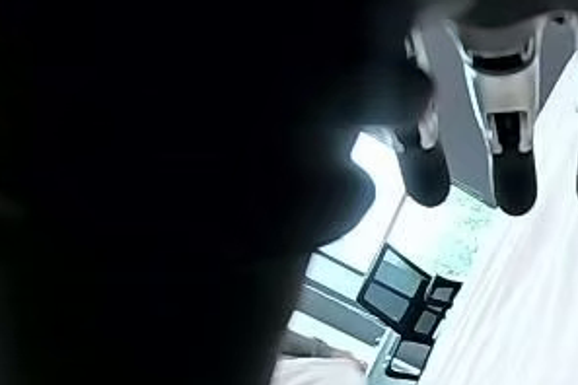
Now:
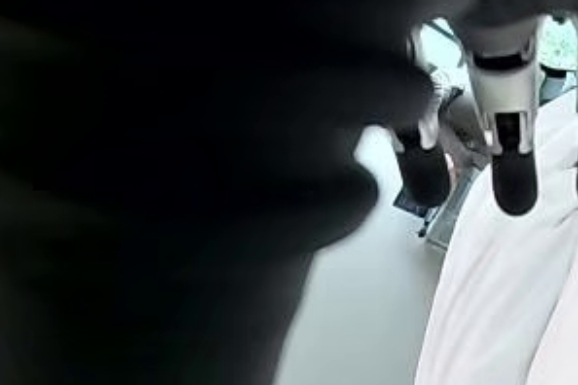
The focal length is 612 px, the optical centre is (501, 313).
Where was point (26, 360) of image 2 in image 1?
on the gripper
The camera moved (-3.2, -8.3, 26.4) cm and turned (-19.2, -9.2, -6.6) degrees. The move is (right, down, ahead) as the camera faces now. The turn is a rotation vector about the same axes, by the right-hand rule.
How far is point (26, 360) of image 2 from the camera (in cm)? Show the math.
Same point in image 1: it moves with the camera, so can't triangulate
Estimated depth ≈ 6.5 cm
